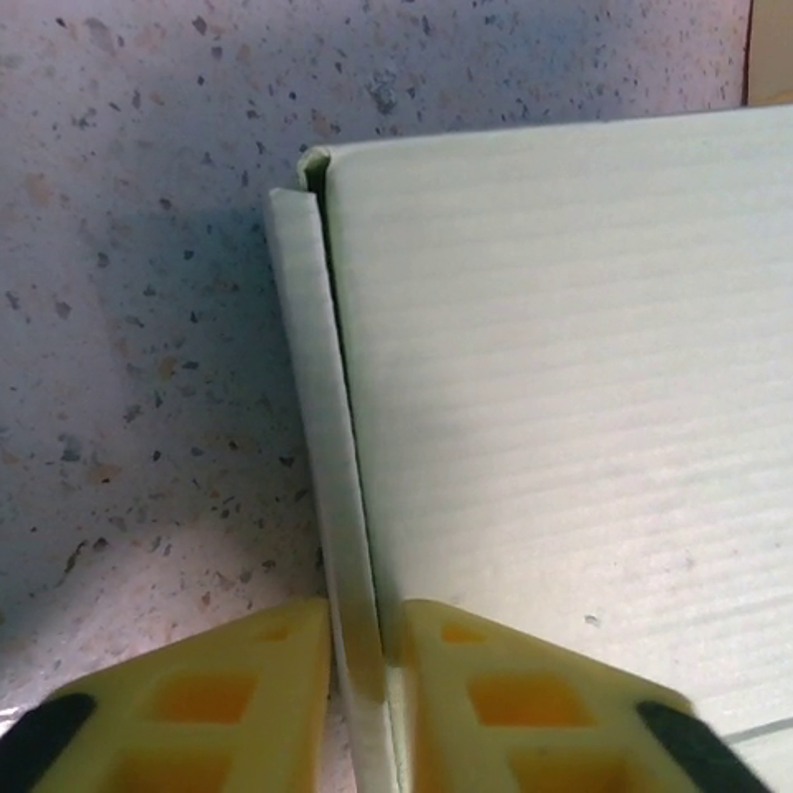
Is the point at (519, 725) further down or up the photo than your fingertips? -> down
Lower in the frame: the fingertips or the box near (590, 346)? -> the fingertips
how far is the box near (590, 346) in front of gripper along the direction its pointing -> 24 millimeters
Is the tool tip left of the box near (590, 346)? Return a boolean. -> true
